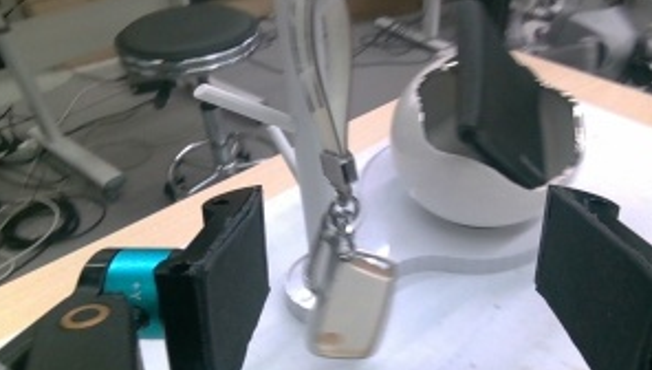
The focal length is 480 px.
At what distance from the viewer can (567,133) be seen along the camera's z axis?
1.083ft

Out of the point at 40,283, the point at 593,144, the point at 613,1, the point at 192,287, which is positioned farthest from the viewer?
the point at 613,1

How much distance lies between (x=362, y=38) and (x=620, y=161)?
207.5 cm

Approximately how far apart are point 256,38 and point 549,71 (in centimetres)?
67.1

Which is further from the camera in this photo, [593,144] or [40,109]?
[40,109]

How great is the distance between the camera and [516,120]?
305mm

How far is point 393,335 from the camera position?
0.294 metres

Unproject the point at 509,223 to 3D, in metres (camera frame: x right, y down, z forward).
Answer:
(0.127, 0.027, 0.321)

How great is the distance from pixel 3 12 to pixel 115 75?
740 millimetres

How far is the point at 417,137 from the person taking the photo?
30.7 centimetres

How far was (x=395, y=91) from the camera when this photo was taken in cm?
192.6

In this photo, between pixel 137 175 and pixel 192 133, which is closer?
pixel 137 175

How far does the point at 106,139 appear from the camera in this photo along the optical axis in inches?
69.17

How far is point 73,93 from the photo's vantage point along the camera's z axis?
205.6cm

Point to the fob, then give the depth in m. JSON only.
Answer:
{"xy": [351, 307], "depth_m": 0.236}

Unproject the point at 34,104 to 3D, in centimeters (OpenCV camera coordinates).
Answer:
(-89.0, -24.3, 154.5)

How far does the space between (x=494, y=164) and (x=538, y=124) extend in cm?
8.2

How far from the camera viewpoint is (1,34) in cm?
140.9
